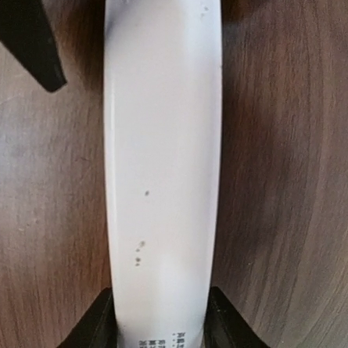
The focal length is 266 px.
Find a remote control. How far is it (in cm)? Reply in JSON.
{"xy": [164, 169], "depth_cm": 6.4}
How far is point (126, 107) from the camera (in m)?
0.061
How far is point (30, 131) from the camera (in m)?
0.083
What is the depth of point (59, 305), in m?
0.096
